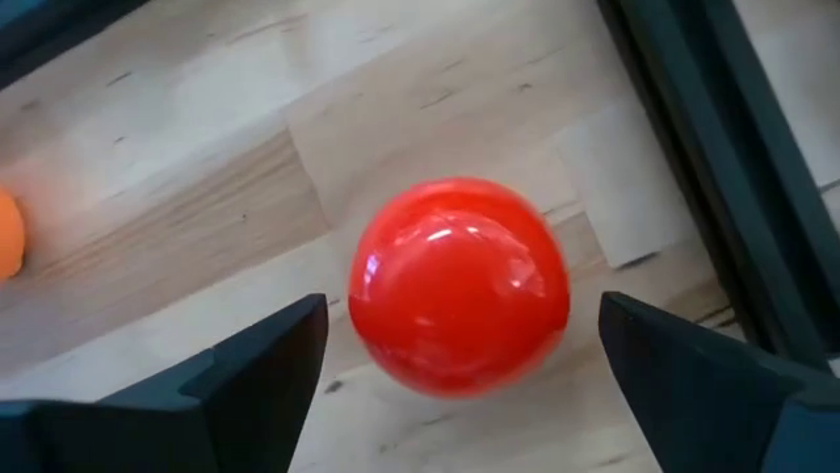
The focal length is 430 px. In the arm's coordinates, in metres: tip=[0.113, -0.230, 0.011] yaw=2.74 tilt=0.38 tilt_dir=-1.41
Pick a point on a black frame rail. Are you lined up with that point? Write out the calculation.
Black frame rail: pixel (710, 145)
Spot straight below the gripper: (467, 312)
Error right in the picture ≈ 0.059 m
Error up in the picture ≈ 0.042 m
Picture right, in the arm's axes = (cos(yaw), sin(yaw)) = (cos(2.74), sin(2.74)) = (-0.920, 0.391)
Picture up, in the arm's axes = (-sin(yaw), cos(yaw)) = (-0.391, -0.920)
Move = error right * picture right + error up * picture up = 0.059 * (-0.920, 0.391) + 0.042 * (-0.391, -0.920) = (-0.071, -0.016) m
Target = tip + move = (0.113, -0.230) + (-0.071, -0.016) = (0.042, -0.246) m
Distance to move = sqrt((-0.071)^2 + (-0.016)^2) = 0.073 m
Lined up (within 0.02 m)? 0.073 >= 0.02, so no
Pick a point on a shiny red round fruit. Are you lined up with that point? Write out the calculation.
Shiny red round fruit: pixel (458, 285)
Spot straight below the gripper: (467, 312)
Error right in the picture ≈ 0.000 m
Error up in the picture ≈ 0.009 m
Picture right, in the arm's axes = (cos(yaw), sin(yaw)) = (cos(2.74), sin(2.74)) = (-0.920, 0.391)
Picture up, in the arm's axes = (-sin(yaw), cos(yaw)) = (-0.391, -0.920)
Move = error right * picture right + error up * picture up = 0.000 * (-0.920, 0.391) + 0.009 * (-0.391, -0.920) = (-0.004, -0.008) m
Target = tip + move = (0.113, -0.230) + (-0.004, -0.008) = (0.109, -0.238) m
Distance to move = sqrt((-0.004)^2 + (-0.008)^2) = 0.009 m
Lined up (within 0.02 m)? 0.009 < 0.02, so yes
